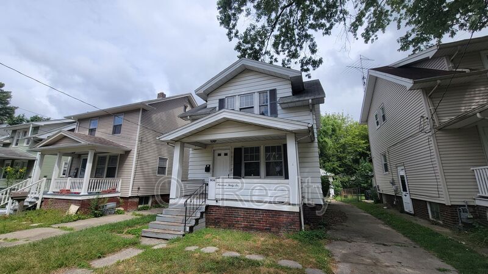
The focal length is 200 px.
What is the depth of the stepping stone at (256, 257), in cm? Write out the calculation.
Edges: (245, 256), (264, 258)
True span ~ 40.7 cm
Apparent span = sqrt((264 - 245)**2 + (258 - 256)**2) = 19 px
Distance from the camera = focal length * true span / apparent span = 200 * 40.7 / 19 = 428.4 cm
